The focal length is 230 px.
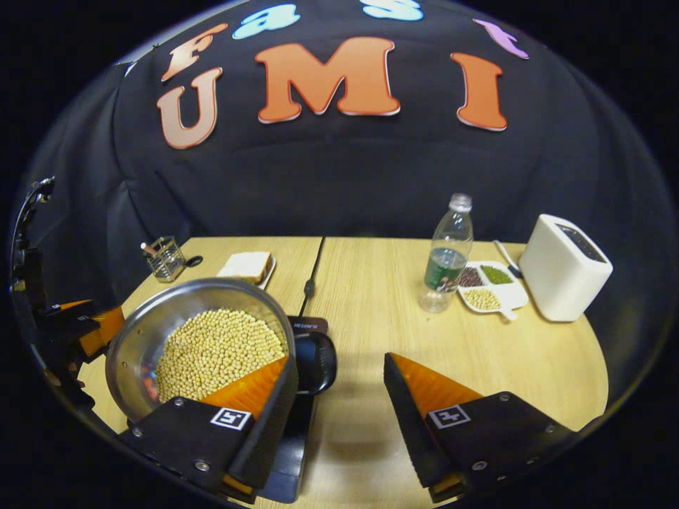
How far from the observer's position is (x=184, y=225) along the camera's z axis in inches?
31.46

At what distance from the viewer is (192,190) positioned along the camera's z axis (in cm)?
70.8

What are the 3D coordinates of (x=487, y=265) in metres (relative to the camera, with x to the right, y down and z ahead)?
(0.381, 0.022, 0.513)

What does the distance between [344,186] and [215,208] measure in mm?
472

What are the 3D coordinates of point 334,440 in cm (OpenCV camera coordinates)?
(-0.3, 26.3, 20.3)

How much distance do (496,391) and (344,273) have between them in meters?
0.414

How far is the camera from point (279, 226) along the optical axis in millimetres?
780

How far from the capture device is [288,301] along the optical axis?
452 millimetres

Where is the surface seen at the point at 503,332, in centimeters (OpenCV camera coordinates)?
(31.5, 15.7, 33.7)

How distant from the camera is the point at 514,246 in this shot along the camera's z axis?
0.610 m

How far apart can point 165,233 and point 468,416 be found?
1142mm

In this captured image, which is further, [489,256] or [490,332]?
[489,256]

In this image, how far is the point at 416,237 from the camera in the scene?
0.753 m

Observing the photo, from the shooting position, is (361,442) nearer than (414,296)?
Yes

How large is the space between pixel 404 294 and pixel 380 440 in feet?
1.044

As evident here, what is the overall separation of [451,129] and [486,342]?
0.640 m

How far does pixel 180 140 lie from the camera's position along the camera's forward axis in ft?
1.926

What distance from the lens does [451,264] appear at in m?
0.323

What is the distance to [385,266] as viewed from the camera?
54.2 cm

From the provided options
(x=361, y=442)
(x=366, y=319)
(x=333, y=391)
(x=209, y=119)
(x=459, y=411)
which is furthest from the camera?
(x=209, y=119)

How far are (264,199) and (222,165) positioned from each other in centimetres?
20.7

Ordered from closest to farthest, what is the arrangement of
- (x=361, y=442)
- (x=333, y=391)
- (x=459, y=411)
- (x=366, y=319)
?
(x=459, y=411)
(x=361, y=442)
(x=333, y=391)
(x=366, y=319)

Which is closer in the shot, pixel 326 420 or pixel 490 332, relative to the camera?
pixel 326 420
